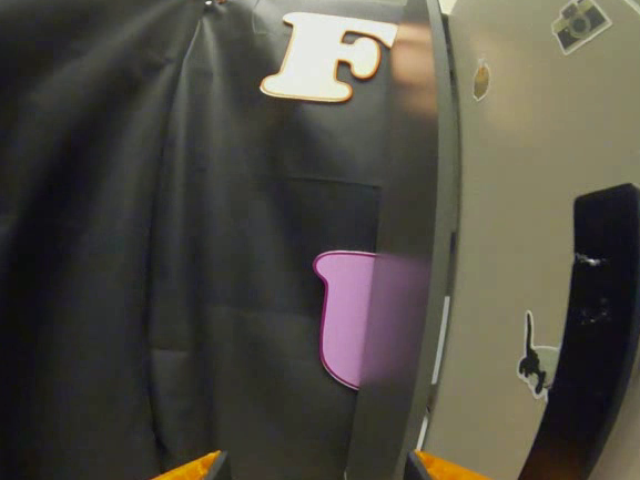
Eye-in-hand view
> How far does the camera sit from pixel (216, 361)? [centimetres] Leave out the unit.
61.2
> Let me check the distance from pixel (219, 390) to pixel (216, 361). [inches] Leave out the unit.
2.7
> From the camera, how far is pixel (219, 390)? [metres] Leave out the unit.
0.608
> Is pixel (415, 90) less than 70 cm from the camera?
yes
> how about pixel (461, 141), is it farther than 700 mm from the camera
no
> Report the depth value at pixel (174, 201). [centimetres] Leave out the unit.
59.0
